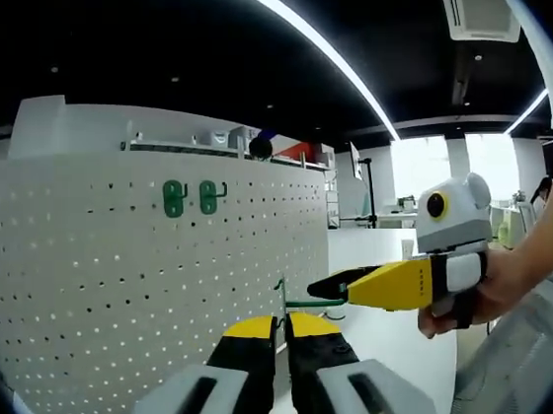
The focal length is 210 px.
I want to know how far the white pegboard at pixel (108, 291) is from the white tabletop at pixel (394, 325). Answer: 545 mm
what depth is the paper cup at pixel (407, 243) at Answer: 861 mm
Please estimate how far the paper cup at pixel (407, 243) lies from point (336, 94). Answer: 3124 mm
Point (224, 149) and point (322, 316): distance? Answer: 2508 mm
What distance separates the white tabletop at pixel (394, 325) from the camera? Answer: 376 mm
Measure how much further back point (336, 94) is relative to the white pegboard at pixel (108, 291). Answer: 2960 mm
From the viewpoint of this shot, is point (385, 102) under 2000 mm away? Reply YES or NO. Answer: NO
